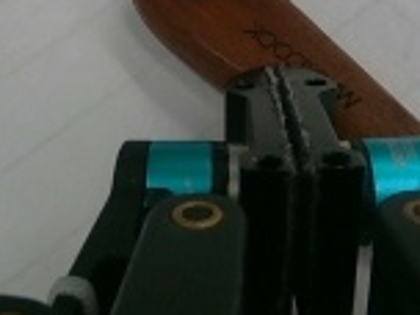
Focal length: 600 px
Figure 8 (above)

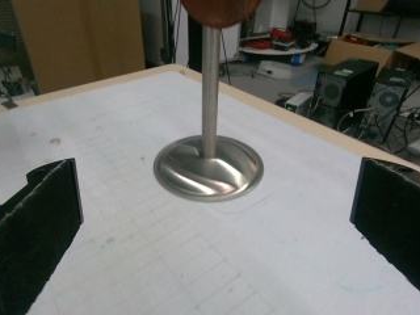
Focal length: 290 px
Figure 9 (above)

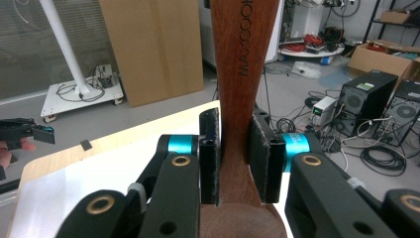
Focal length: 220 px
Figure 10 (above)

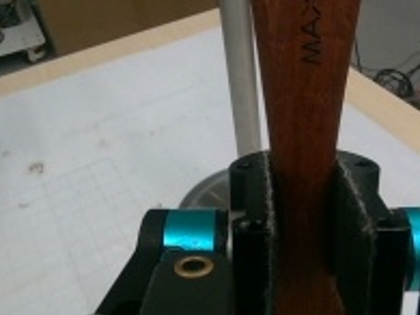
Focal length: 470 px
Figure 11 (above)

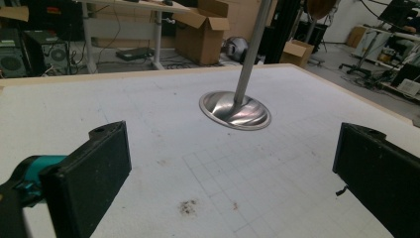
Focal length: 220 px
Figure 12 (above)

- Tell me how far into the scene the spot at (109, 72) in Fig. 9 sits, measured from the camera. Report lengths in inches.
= 77.6
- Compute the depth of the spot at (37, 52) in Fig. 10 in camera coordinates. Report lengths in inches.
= 82.8
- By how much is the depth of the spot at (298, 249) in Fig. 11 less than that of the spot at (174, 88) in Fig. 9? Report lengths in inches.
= 20.8
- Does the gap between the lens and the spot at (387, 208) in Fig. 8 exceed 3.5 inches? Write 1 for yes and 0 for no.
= 0
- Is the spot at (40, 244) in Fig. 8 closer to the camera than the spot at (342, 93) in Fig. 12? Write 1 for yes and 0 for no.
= 1
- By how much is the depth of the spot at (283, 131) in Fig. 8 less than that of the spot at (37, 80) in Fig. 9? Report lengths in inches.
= 66.0
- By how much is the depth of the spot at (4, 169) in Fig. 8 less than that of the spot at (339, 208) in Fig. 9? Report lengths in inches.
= 8.3
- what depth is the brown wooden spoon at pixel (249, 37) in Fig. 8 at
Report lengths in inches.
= 3.9
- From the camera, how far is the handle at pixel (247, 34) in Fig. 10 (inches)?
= 2.7
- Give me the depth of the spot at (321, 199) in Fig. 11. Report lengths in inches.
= 3.6
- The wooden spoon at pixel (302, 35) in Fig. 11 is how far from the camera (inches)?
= 3.0
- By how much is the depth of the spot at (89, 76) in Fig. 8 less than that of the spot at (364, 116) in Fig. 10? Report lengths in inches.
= 51.1
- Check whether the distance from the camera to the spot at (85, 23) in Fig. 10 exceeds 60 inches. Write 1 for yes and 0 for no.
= 1
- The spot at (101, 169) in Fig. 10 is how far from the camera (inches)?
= 20.0
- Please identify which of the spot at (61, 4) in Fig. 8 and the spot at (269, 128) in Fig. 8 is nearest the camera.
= spot at (269, 128) in Fig. 8
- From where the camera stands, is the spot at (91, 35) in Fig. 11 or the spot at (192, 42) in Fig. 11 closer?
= spot at (192, 42) in Fig. 11
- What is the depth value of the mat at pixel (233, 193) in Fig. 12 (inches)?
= 10.4
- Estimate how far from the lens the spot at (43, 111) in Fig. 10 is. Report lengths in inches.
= 73.4
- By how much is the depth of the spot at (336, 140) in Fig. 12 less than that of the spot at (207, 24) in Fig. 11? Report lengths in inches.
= 13.6
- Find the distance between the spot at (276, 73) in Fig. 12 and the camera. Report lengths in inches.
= 27.8
